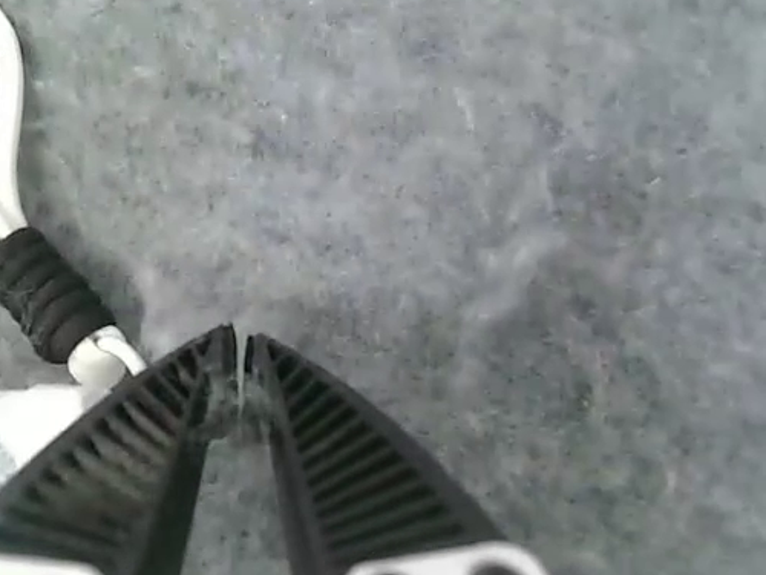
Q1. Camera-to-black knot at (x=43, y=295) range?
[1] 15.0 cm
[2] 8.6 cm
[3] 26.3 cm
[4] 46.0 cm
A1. [1]

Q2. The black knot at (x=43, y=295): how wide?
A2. 1.6 cm

